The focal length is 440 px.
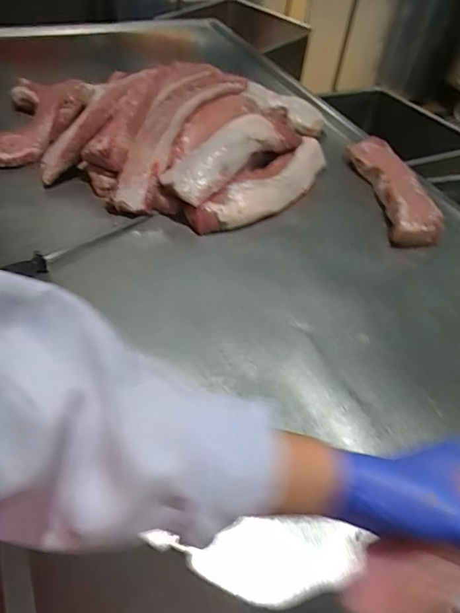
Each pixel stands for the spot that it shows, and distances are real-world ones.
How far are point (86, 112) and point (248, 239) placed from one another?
486mm

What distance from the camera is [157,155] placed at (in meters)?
1.040

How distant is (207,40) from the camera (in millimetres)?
2066

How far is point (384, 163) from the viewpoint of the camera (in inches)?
46.79

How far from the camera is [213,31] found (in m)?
2.087

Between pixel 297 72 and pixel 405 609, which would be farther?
pixel 297 72

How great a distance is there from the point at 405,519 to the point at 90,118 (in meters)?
1.035

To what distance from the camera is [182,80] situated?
3.646 ft

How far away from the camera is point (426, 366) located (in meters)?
0.790

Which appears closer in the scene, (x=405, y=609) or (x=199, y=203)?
(x=405, y=609)

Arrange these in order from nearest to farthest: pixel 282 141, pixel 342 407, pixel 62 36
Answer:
1. pixel 342 407
2. pixel 282 141
3. pixel 62 36

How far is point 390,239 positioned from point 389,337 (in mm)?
299

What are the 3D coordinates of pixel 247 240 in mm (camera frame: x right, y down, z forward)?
(40, -154, 1006)

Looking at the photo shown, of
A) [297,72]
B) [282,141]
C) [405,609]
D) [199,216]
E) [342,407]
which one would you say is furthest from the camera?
[297,72]

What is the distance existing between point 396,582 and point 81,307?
0.306 m

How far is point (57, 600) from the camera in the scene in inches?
22.20

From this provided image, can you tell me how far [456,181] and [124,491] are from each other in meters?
1.734

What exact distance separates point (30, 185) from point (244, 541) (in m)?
0.929

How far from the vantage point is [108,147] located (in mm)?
1018

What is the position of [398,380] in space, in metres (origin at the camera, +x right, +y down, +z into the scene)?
(0.300, 0.131, 0.773)

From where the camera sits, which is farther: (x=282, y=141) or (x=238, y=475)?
(x=282, y=141)

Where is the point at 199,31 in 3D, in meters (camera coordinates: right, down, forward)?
(-0.143, -1.305, 2.063)

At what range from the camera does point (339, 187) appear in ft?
4.196
